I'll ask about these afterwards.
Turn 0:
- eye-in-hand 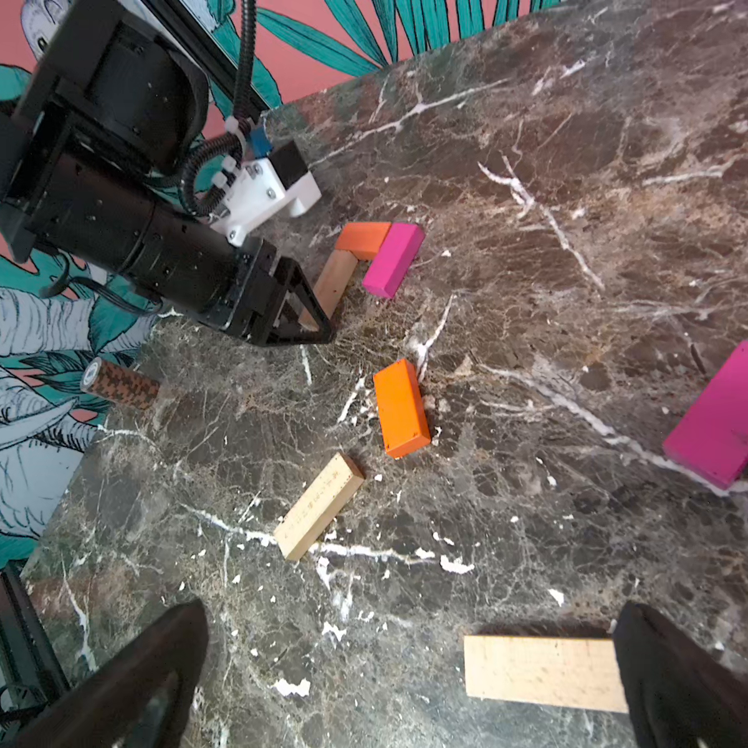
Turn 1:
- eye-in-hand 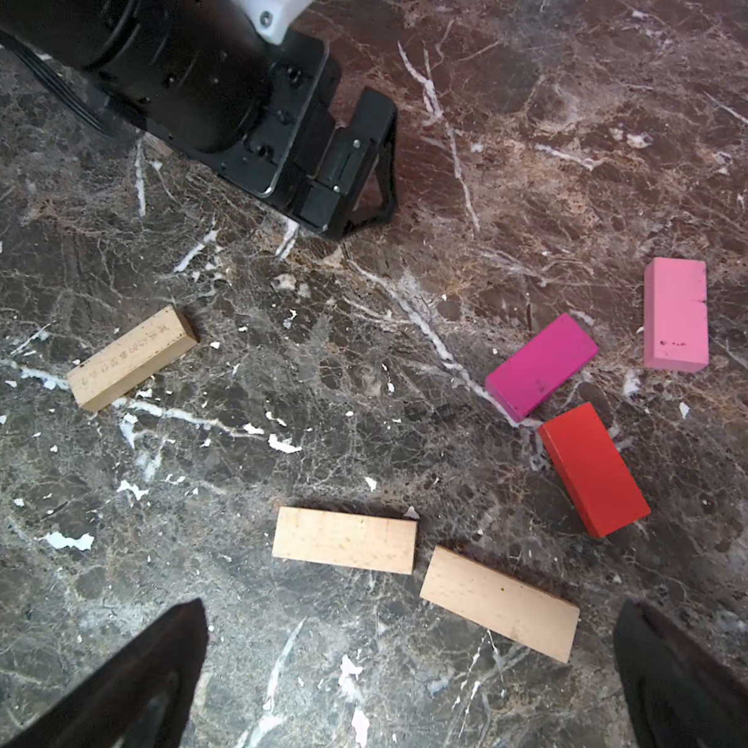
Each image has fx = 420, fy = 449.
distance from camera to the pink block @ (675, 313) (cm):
23.9
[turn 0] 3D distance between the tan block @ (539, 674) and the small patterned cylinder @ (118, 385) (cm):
50.0
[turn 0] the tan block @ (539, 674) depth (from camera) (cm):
19.2
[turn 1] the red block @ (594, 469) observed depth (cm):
22.1
